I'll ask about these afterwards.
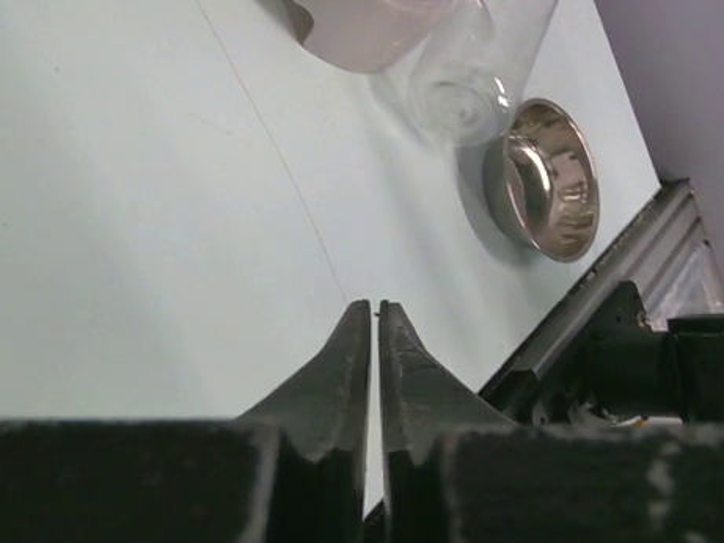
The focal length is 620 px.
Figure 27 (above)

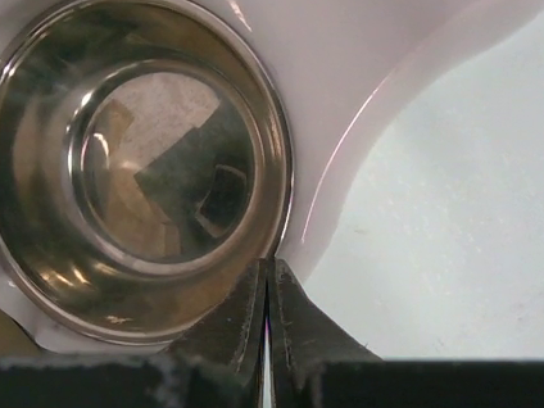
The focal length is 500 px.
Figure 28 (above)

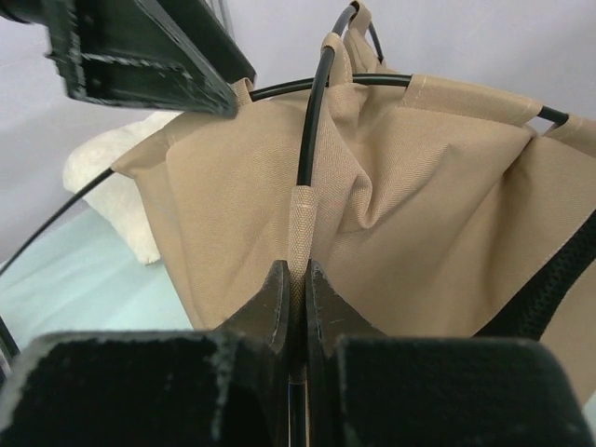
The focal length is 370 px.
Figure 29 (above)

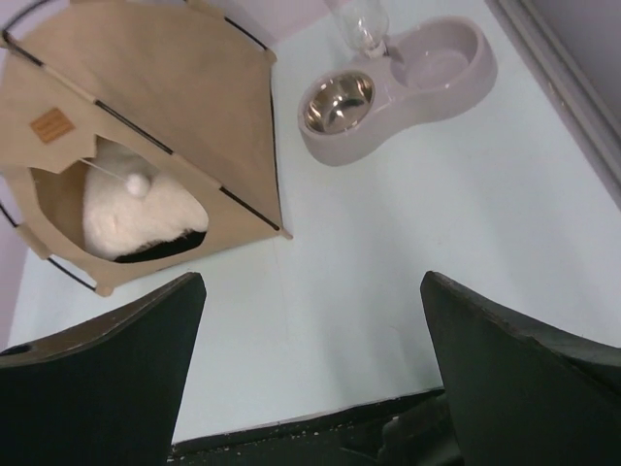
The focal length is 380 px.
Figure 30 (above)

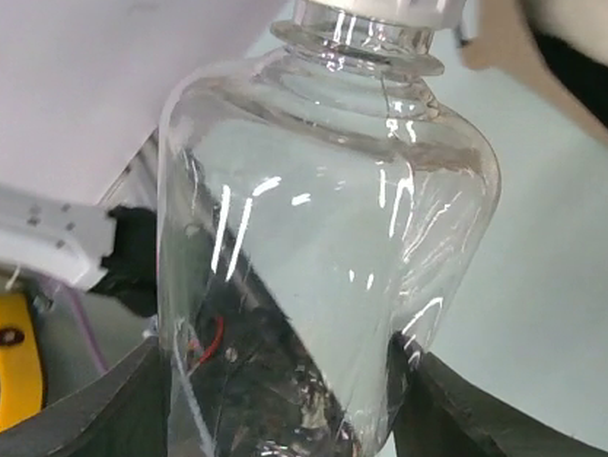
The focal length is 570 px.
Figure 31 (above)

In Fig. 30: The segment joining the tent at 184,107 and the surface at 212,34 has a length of 17.6 cm.
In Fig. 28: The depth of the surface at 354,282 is 21.4 cm.
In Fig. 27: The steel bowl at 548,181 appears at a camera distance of 46.6 cm.
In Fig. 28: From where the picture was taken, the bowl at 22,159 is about 18.4 cm away.
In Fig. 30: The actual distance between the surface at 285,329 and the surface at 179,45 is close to 44.6 cm.
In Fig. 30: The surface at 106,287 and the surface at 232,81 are 44.5 cm apart.
